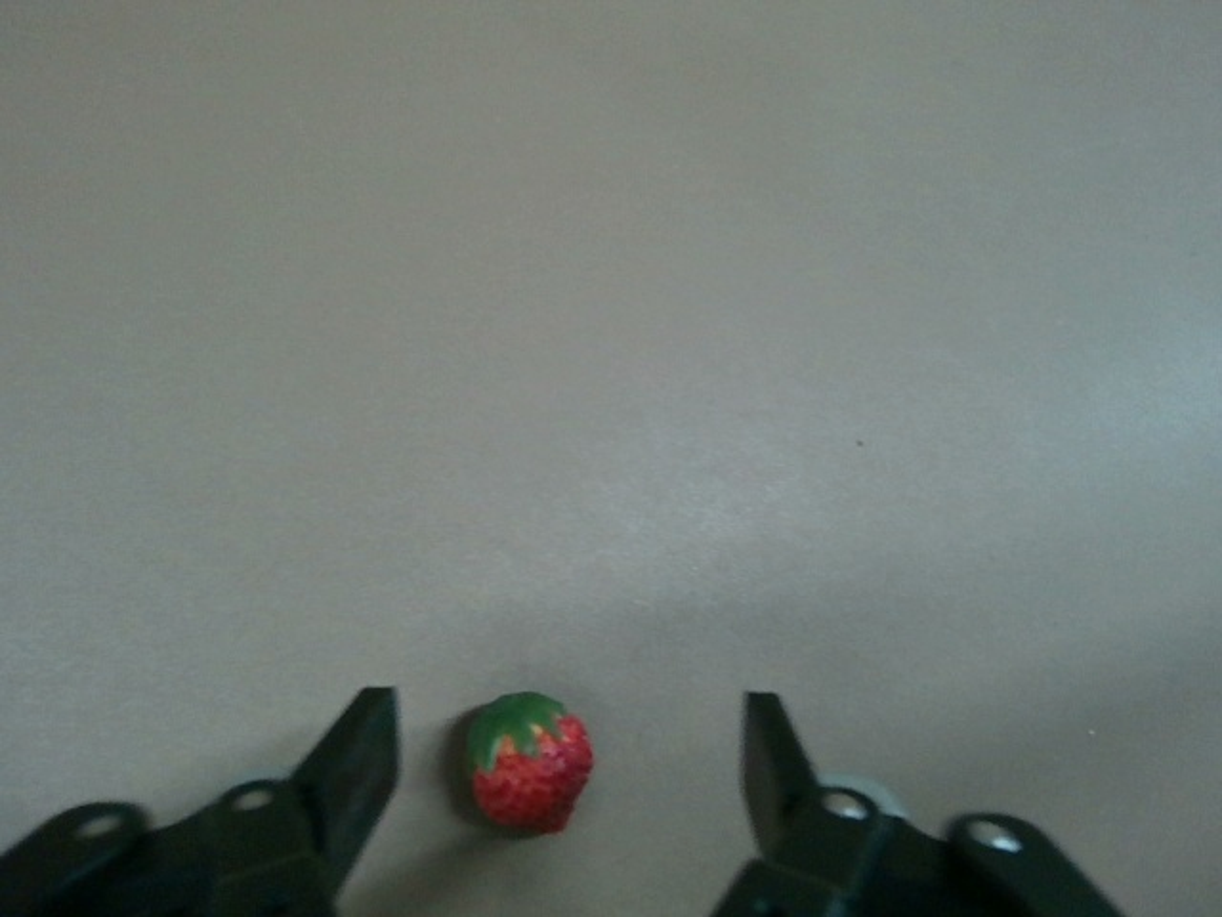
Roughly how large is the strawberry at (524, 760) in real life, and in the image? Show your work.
True span: about 3.1 cm
Opposite edges: (468, 738), (585, 785)
Apparent span = sqrt((585 - 468)^2 + (785 - 738)^2) = 126 px
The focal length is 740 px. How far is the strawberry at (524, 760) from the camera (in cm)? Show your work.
Depth = focal length * true span / apparent span = 740 * 3.1 / 126 = 18.2 cm
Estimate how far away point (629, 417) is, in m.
0.24
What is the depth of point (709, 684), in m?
0.22
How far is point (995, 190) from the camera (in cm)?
33.1
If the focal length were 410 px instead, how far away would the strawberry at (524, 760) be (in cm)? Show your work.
Depth = focal length * true span / apparent span = 410 * 3.1 / 126 = 10.1 cm
